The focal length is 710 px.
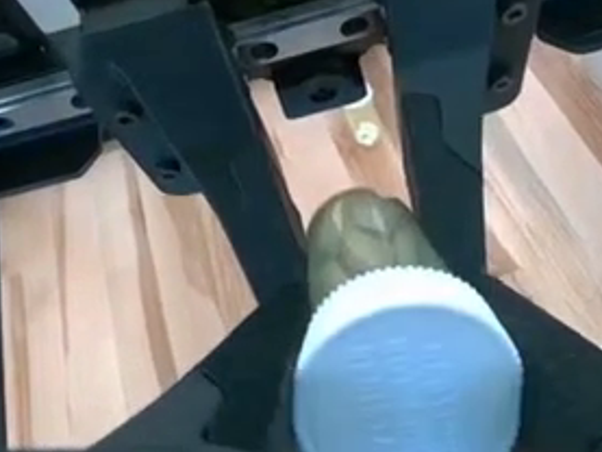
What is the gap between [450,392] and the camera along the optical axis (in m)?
0.078

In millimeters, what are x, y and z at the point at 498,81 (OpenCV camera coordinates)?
(44, -32, 155)

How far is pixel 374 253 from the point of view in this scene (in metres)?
0.101

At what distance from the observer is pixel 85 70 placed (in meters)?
0.133

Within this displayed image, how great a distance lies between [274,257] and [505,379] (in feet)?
0.203

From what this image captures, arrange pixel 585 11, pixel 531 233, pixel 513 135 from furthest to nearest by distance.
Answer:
pixel 513 135 > pixel 531 233 > pixel 585 11

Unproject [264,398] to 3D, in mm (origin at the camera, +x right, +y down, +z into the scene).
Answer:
(-4, 18, 74)

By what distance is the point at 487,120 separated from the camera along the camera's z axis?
0.573m

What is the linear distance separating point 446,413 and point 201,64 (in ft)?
0.264

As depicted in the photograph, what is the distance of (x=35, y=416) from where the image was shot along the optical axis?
1.805ft

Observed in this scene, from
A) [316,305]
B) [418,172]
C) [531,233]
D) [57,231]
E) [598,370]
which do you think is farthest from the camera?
[57,231]

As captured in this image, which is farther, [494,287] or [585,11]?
[585,11]

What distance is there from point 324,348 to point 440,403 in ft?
0.046

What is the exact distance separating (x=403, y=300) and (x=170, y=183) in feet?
0.322

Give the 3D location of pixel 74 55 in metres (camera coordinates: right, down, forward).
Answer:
(-0.042, -0.032, 0.131)

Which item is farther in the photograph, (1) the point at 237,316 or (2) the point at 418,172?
(1) the point at 237,316

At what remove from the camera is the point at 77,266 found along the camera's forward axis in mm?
616

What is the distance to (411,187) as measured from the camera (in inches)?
5.23

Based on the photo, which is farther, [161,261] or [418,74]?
[161,261]

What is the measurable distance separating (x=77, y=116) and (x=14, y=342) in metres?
0.472

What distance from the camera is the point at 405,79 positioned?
5.14 inches

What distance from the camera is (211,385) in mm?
72

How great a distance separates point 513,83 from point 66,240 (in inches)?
21.43
